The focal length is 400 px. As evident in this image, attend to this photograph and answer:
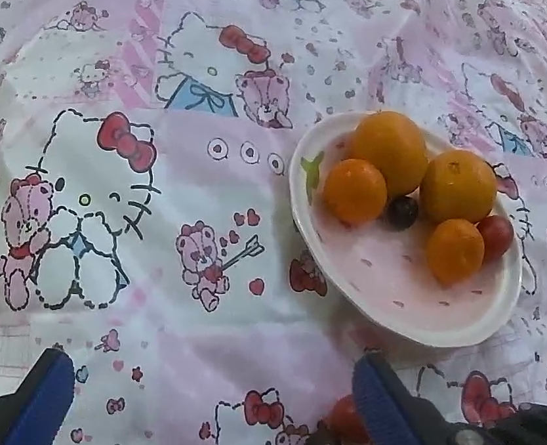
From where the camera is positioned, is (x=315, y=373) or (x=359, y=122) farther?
(x=359, y=122)

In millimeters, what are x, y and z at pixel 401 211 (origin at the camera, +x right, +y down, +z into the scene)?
(94, -9, 286)

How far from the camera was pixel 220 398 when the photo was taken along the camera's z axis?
19.6 centimetres

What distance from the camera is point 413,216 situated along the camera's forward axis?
0.942 feet

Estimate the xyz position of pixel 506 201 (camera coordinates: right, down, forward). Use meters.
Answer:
(0.216, -0.022, 0.329)

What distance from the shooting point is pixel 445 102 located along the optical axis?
381mm

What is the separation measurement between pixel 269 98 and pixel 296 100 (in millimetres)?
24

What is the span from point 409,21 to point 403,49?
0.051 meters

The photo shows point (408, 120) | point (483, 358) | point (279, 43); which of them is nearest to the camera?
point (483, 358)

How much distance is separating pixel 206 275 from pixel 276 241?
0.048 meters

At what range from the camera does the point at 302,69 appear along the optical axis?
0.333m

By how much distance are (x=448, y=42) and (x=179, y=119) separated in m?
0.376

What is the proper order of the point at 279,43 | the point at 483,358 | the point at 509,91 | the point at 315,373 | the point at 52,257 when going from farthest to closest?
the point at 509,91 → the point at 279,43 → the point at 483,358 → the point at 315,373 → the point at 52,257

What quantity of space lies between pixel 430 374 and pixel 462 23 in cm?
45.1

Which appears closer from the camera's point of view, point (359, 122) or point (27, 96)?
point (27, 96)

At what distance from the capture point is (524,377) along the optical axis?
0.793 ft

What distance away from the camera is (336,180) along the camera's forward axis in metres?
0.265

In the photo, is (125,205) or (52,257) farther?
(125,205)

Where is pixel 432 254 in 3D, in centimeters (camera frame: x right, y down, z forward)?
(11.2, 2.1, 26.8)

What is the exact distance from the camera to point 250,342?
0.708 feet

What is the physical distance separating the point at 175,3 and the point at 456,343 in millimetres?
360

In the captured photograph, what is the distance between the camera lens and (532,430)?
0.577 feet

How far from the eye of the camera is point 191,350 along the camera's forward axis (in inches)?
8.01
